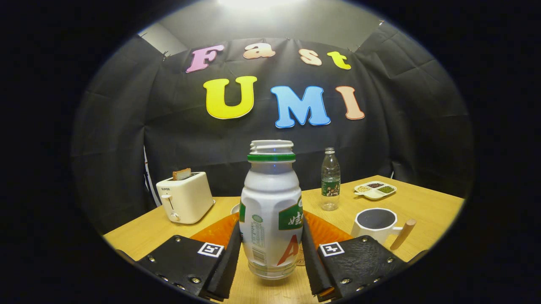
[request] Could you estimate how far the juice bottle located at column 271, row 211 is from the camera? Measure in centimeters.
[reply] The juice bottle located at column 271, row 211 sits about 9.2 centimeters away.
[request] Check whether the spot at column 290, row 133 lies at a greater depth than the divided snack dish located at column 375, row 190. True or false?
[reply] true
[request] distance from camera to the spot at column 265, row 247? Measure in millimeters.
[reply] Its depth is about 90 millimeters.
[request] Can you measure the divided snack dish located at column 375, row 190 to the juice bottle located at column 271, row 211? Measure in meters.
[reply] It's about 0.512 meters.
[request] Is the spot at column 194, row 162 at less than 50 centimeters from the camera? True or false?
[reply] false
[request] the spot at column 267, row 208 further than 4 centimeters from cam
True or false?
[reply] true
